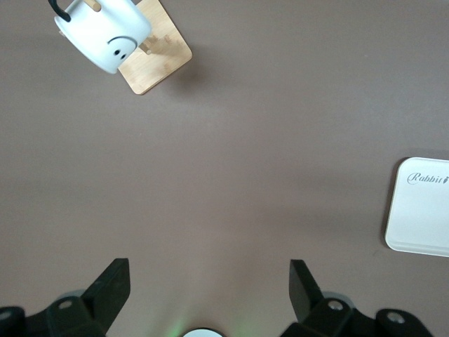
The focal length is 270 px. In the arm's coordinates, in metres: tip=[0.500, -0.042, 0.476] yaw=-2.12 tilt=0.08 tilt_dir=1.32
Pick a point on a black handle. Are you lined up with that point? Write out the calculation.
Black handle: pixel (63, 15)
Spot straight below the gripper: (238, 174)
Error right in the picture ≈ -0.188 m
Error up in the picture ≈ 0.229 m
Picture right, in the arm's axes = (cos(yaw), sin(yaw)) = (cos(-2.12), sin(-2.12)) = (-0.522, -0.853)
Picture up, in the arm's axes = (-sin(yaw), cos(yaw)) = (0.853, -0.522)
Move = error right × picture right + error up × picture up = -0.188 × (-0.522, -0.853) + 0.229 × (0.853, -0.522) = (0.293, 0.041) m
Goal = tip + move = (0.500, -0.042) + (0.293, 0.041) = (0.793, -0.001) m
Distance to move = √(0.293² + 0.041²) = 0.296 m
Lined up (within 0.02 m)? 0.296 ≥ 0.02, so no
